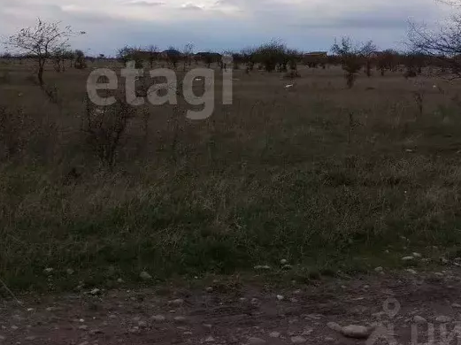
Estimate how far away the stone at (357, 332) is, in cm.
389.3
